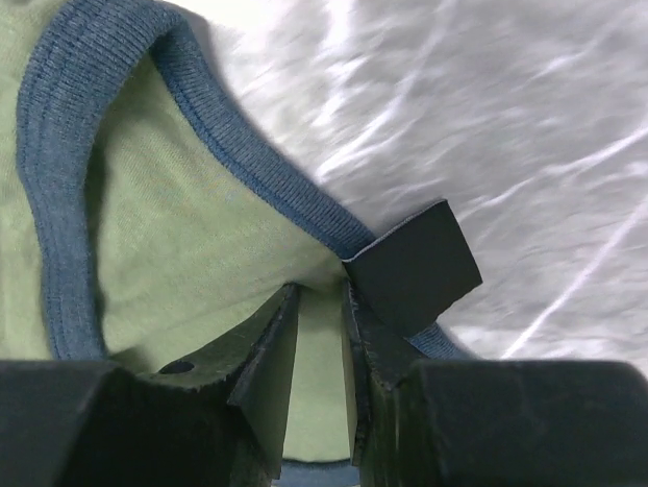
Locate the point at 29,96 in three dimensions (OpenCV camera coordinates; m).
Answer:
(-0.080, -0.040, 0.112)

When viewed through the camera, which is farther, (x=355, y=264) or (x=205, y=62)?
(x=355, y=264)

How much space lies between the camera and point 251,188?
0.13 meters

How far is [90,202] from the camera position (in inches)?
5.36

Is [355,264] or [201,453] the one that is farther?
[355,264]

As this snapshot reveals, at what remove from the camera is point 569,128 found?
0.13 meters

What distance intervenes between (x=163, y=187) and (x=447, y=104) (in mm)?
94

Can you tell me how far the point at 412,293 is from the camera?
14.4 cm

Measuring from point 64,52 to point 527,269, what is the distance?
0.530 feet

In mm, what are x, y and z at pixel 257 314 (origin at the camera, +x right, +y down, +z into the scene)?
(-18, 19, 112)

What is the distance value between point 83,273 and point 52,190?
32mm

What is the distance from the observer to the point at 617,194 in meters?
0.14

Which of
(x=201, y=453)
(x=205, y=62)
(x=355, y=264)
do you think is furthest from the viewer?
(x=355, y=264)

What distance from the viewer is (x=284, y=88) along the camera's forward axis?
4.73 inches

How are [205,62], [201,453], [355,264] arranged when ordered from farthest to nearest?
[355,264] → [205,62] → [201,453]

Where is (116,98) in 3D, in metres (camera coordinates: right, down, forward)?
(-0.061, -0.043, 0.121)

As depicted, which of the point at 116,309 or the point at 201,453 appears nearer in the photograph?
the point at 201,453

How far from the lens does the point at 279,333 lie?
113mm

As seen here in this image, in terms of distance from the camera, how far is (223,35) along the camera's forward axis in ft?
0.37

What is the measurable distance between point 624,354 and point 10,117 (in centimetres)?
24.4

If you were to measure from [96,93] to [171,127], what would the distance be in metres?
0.02

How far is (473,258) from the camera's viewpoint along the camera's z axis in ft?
0.47

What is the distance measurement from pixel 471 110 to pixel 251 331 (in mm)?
92
